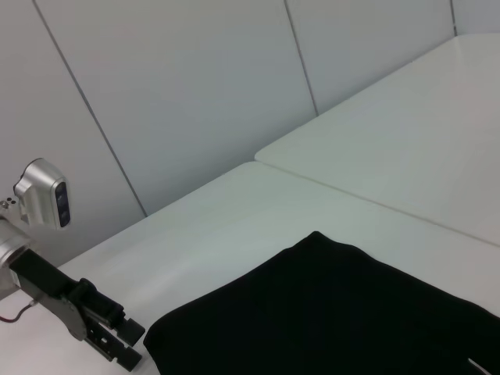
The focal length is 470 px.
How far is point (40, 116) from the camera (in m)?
0.736
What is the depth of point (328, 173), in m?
0.706
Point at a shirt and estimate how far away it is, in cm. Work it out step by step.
Position in the image: (329, 312)
Opposite edges: (187, 303), (473, 303)
Span in pixels = 473 - 187 = 286 px
Physical span ~ 29.3 cm
Depth = focal length * physical span / span in pixels = 470 * 29.3 / 286 = 48.2 cm
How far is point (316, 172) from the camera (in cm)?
72.4
